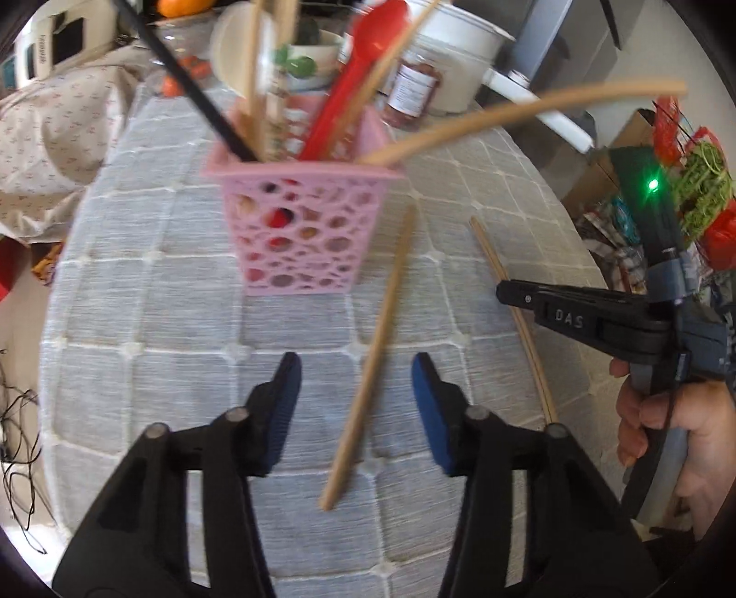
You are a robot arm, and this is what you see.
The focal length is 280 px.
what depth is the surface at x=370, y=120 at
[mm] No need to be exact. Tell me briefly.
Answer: Depth: 126mm.
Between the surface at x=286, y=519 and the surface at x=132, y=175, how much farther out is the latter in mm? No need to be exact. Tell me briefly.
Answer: Approximately 83mm.
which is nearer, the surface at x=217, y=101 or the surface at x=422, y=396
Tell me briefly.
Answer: The surface at x=422, y=396, it seems.
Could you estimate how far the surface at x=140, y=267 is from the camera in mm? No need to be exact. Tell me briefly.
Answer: 158mm from the camera.
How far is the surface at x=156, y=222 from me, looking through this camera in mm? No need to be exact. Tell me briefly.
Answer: 178mm.
